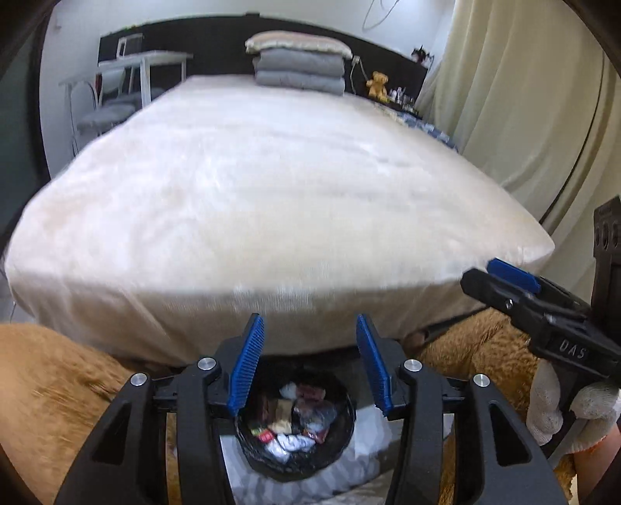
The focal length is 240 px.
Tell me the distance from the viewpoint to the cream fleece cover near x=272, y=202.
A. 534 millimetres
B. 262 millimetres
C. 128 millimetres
B
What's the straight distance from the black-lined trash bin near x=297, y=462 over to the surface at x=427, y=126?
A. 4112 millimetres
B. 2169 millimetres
B
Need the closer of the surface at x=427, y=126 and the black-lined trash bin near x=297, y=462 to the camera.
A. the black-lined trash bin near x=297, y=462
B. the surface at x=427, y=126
A
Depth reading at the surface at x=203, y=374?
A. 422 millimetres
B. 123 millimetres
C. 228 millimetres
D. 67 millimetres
D
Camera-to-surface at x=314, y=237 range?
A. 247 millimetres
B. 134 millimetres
A
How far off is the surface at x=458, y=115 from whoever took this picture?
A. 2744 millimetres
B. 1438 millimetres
B
